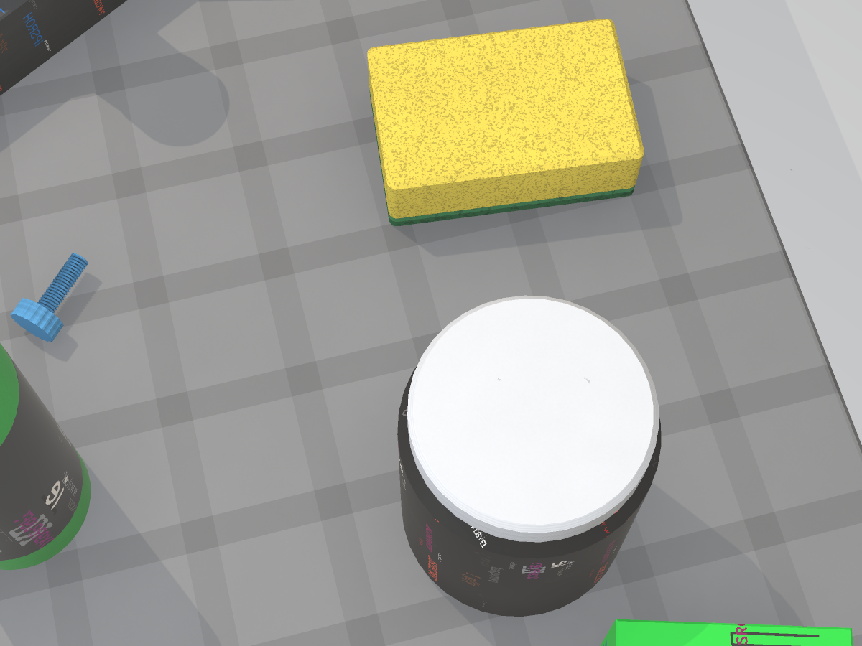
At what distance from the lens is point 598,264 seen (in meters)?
0.596

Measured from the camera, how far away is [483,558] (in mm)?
464

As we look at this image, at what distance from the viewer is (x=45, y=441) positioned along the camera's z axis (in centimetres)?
49.1

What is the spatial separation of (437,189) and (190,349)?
11.7cm

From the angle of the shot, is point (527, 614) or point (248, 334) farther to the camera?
point (248, 334)

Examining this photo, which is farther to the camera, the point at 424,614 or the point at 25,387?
the point at 424,614

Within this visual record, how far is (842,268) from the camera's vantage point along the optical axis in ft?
4.846

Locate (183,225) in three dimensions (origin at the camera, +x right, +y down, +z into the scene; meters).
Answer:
(-0.102, -0.040, 0.603)

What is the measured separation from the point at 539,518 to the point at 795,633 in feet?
0.342

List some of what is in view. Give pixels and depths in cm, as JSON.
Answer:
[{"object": "bolt", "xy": [44, 309], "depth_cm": 56.8}]

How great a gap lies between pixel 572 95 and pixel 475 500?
0.211m

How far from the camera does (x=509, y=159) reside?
0.576 m

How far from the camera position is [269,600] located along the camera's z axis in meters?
0.542

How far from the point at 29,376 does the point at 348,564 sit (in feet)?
0.487

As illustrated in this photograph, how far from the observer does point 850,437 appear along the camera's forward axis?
1.863 ft

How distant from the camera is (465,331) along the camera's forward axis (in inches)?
18.17

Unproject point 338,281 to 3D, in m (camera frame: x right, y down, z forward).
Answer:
(-0.038, -0.017, 0.593)

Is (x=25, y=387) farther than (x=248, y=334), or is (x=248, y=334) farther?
(x=248, y=334)
